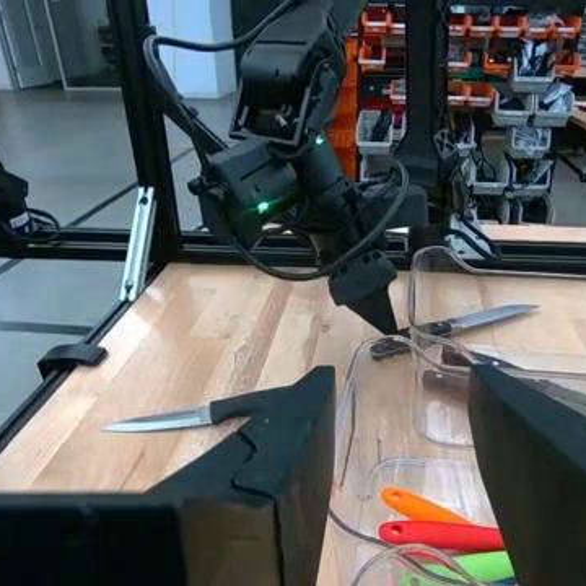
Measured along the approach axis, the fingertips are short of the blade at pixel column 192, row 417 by 0.291m.
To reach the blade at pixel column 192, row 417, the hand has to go left.
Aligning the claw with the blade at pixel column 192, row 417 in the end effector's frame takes 0.149m left and 0.206m down.
